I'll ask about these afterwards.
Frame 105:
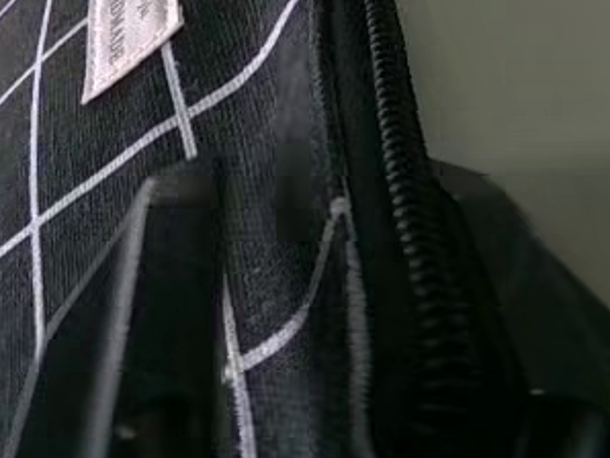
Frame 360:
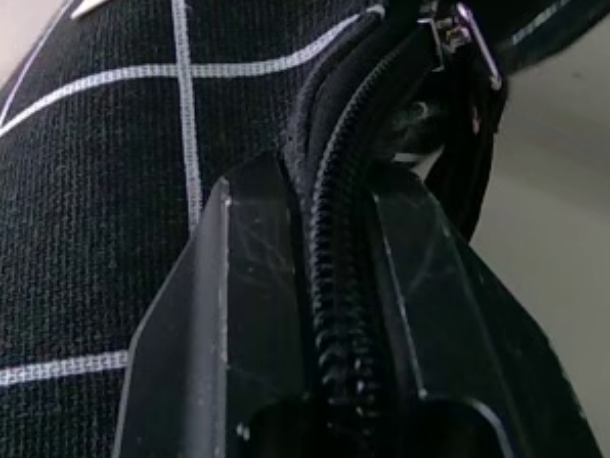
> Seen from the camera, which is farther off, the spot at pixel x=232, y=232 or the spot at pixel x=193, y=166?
The spot at pixel x=193, y=166, I'd say.
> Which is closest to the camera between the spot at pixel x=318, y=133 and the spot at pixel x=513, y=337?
The spot at pixel x=513, y=337 is closest.
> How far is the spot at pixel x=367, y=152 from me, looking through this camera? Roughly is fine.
About 9 cm.
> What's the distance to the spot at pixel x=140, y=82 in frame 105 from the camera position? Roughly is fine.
The camera is 14 cm from the spot at pixel x=140, y=82 in frame 105.
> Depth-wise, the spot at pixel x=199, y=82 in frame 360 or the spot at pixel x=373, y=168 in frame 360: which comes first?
That's the spot at pixel x=373, y=168 in frame 360.
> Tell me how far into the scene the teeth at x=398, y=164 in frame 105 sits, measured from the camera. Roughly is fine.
Looks like 9 cm.
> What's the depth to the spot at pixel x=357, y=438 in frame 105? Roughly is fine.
The camera is 8 cm from the spot at pixel x=357, y=438 in frame 105.
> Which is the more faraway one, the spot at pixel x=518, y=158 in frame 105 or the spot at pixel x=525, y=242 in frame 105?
It's the spot at pixel x=518, y=158 in frame 105.
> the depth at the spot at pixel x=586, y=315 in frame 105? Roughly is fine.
Looks like 7 cm.
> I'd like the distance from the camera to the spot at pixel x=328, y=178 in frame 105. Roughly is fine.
It's about 9 cm away.
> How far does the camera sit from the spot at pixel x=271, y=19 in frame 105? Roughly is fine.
It's 12 cm away.
